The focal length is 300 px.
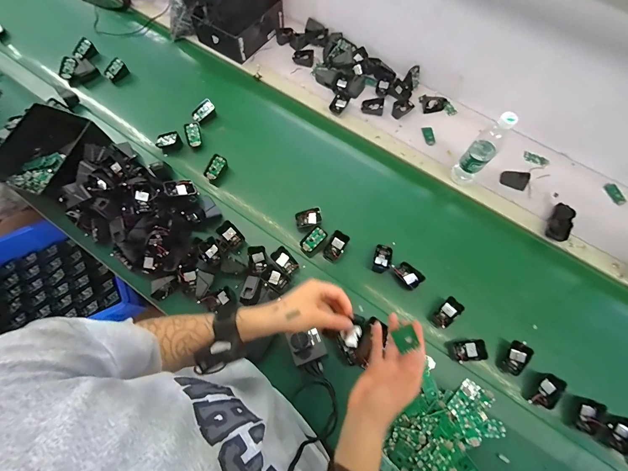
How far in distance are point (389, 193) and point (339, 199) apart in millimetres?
169

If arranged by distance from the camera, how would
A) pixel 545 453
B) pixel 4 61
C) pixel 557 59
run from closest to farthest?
pixel 545 453 → pixel 557 59 → pixel 4 61

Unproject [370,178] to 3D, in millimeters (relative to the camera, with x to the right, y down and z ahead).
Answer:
(189, -193, 1016)

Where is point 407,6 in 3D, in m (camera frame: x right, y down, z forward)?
(0.256, -0.631, 0.831)

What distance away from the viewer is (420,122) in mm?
920

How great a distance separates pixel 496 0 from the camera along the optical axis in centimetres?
76.5

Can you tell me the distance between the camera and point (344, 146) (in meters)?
1.004

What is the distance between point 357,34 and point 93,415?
3.674 feet

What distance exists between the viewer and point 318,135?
0.992 meters

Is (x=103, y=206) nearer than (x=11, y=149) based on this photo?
Yes

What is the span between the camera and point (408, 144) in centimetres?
88.4

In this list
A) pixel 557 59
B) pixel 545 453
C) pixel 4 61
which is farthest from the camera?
pixel 4 61

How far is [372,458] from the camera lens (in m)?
0.360

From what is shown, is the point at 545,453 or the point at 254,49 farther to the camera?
the point at 254,49

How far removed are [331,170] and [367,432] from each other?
0.811 metres

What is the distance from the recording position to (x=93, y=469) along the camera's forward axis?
0.625 ft

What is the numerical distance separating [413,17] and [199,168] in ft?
2.432

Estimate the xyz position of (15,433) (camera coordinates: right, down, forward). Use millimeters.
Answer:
(-190, 127, 193)

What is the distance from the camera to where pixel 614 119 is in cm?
78.8

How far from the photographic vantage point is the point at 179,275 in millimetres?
729

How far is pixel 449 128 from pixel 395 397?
0.831m

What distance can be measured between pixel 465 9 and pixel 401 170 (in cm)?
44.0

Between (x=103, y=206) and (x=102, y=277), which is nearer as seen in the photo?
(x=103, y=206)
